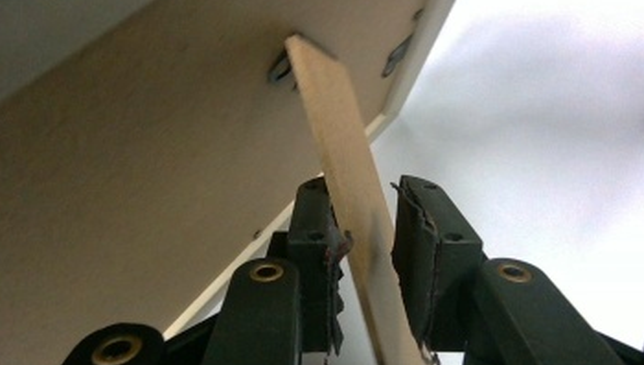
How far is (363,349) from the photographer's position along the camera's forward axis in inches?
7.28

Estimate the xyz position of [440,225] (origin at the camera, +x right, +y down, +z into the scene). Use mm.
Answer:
(24, 9, 79)

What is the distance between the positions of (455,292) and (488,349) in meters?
0.012

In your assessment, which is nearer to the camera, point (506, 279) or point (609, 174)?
point (506, 279)

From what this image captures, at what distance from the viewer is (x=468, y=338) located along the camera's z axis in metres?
0.076

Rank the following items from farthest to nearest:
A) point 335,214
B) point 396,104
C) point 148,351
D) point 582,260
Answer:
point 396,104, point 582,260, point 335,214, point 148,351

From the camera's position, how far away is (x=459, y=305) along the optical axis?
7.6 cm

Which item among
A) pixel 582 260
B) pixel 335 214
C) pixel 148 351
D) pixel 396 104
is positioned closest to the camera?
pixel 148 351

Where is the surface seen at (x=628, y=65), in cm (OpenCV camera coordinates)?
(20.2, -7.7, 26.0)

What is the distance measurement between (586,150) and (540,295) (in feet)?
0.682

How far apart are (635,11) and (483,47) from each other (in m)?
0.114

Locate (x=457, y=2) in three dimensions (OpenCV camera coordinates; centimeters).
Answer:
(10.6, -14.1, 31.5)

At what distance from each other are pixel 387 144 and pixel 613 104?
14.3 cm

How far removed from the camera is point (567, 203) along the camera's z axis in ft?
0.697

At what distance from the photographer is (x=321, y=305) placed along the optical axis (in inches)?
3.07

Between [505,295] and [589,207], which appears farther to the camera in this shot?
[589,207]

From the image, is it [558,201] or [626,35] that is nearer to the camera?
[558,201]

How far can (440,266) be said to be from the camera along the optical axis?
75 mm

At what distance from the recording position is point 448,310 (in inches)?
3.03

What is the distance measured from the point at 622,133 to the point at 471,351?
8.92 inches

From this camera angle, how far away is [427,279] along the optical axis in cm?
7.8

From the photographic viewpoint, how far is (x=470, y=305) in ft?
0.244
